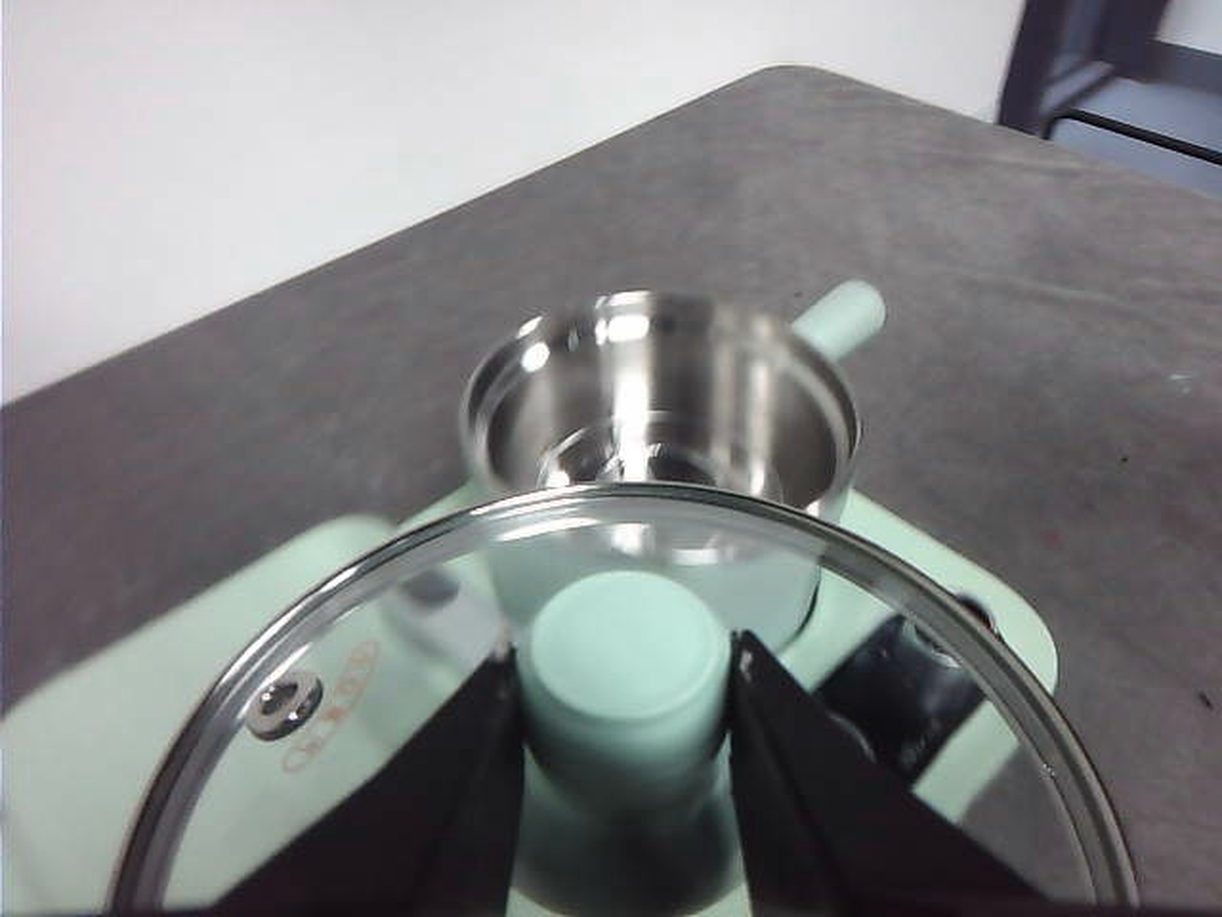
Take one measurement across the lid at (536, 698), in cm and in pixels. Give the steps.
Physical size ~ 15.4 cm
Edge pixels: (205, 698), (1049, 698)
Size in pixels = 1049 - 205 = 844 px
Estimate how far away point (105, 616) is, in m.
0.440
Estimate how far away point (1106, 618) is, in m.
0.443
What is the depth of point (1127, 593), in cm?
45.5
